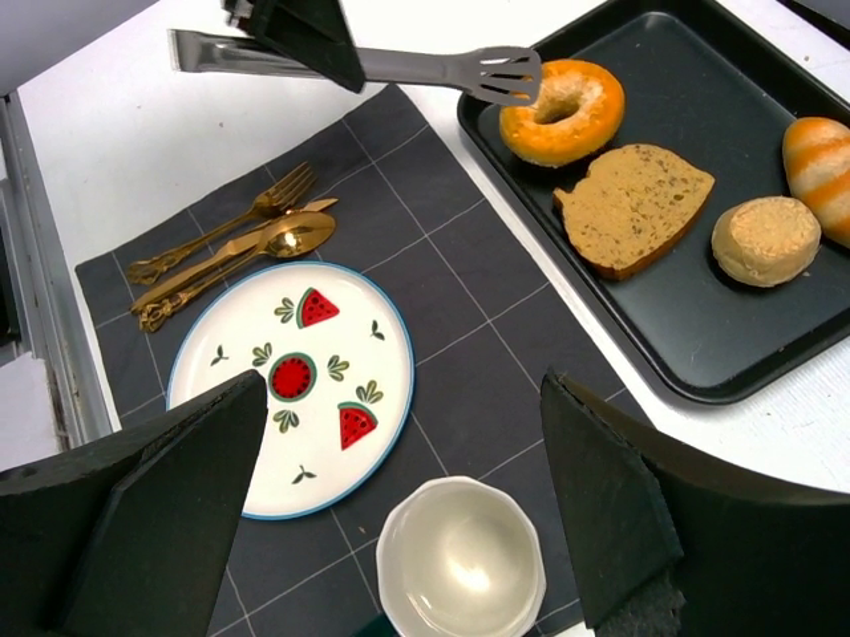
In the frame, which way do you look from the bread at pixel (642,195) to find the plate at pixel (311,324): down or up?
down
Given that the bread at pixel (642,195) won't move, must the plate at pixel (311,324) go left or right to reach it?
right
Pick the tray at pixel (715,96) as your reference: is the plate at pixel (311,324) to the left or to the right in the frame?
left
